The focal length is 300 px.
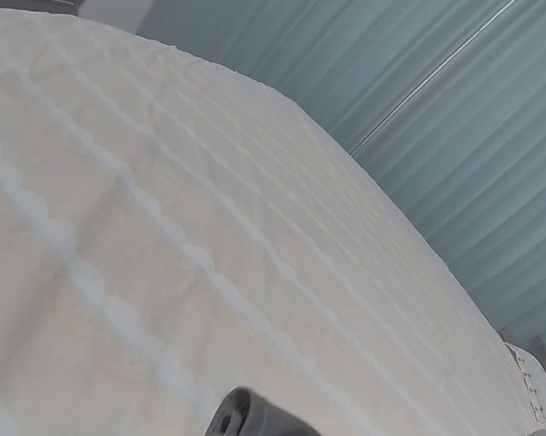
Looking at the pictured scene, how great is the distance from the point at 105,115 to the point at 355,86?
1530 mm

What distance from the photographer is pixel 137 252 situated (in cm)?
17.6

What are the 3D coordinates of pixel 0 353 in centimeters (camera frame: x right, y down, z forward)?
(-11.0, 4.6, 8.6)

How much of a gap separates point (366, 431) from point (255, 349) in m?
0.114

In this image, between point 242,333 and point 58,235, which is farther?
point 242,333

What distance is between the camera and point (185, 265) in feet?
0.641

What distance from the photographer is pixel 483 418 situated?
367 mm

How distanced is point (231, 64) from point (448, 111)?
3.971 ft

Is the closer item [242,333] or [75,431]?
[75,431]

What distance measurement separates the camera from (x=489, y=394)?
48.4 cm

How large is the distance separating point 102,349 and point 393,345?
0.312 metres

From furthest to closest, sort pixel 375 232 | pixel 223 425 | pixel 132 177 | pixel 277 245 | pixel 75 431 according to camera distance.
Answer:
1. pixel 375 232
2. pixel 277 245
3. pixel 132 177
4. pixel 223 425
5. pixel 75 431

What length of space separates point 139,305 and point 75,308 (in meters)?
0.035

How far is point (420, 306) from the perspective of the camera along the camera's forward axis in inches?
19.70

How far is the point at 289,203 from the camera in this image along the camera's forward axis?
401 millimetres

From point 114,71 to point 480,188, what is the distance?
1.629 metres

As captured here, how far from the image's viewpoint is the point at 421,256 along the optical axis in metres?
0.845

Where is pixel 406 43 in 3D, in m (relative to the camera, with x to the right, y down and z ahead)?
(0.655, -0.912, 1.430)

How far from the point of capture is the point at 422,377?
31.1 cm

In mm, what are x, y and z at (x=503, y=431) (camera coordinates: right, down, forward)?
(461, 379, 399)

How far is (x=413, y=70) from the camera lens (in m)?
1.444

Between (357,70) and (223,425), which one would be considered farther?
(357,70)

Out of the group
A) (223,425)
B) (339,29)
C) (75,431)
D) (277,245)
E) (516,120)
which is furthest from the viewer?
(339,29)
